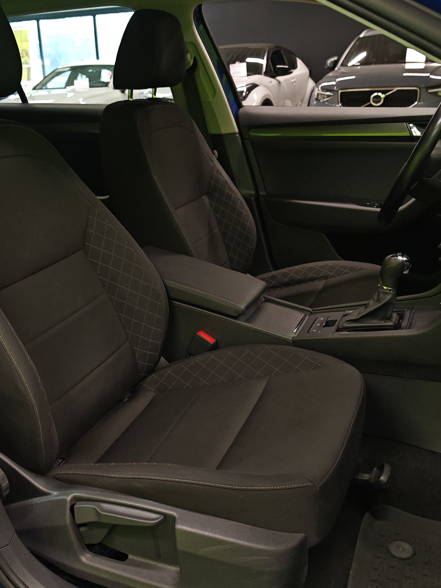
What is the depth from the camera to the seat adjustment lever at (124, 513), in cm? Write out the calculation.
Opposite edges: (74, 512), (163, 515)
True size across the view: about 13.4 cm
Size in the image = sqrt((163 - 74)^2 + (515 - 512)^2) = 89 px
Focal length: about 610 px
Distance from the camera = focal length * true size / size in the image = 610 * 13.4 / 89 = 91.8 cm
